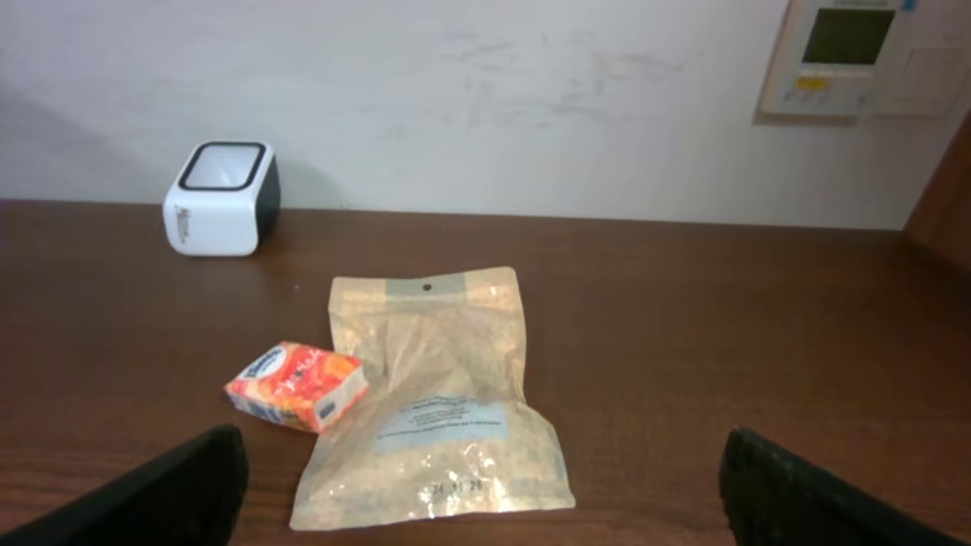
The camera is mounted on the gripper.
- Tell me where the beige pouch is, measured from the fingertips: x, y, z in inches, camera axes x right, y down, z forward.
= (-0.8, 2.4, 6.7)
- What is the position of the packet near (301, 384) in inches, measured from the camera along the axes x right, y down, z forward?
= (-4.3, 2.7, 11.9)
